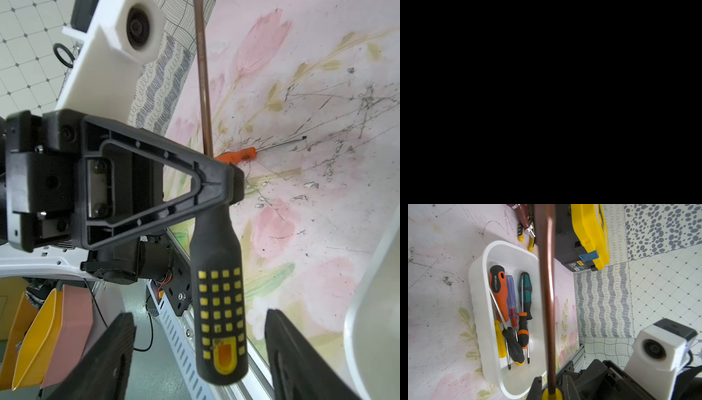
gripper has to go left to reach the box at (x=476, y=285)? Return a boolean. true
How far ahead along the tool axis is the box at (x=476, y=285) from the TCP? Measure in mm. 127 mm
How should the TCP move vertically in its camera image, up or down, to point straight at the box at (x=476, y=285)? up
